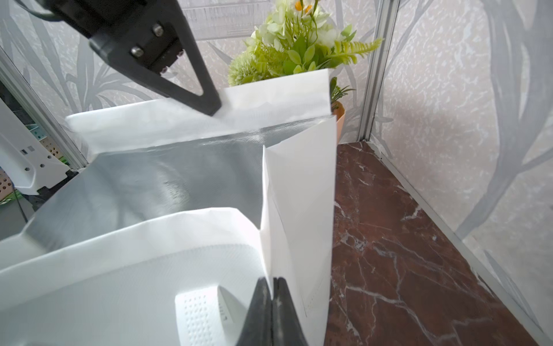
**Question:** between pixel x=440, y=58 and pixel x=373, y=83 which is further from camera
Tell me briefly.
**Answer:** Looking at pixel x=440, y=58 and pixel x=373, y=83, the one further back is pixel x=373, y=83.

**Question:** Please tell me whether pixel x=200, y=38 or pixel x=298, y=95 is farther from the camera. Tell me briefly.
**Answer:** From the camera's viewpoint, the farther of pixel x=200, y=38 and pixel x=298, y=95 is pixel x=200, y=38.

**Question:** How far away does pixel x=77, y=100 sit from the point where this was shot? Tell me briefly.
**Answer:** Pixel x=77, y=100 appears at a camera distance of 59.8 centimetres.

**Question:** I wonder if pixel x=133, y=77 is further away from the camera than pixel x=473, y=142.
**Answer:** No

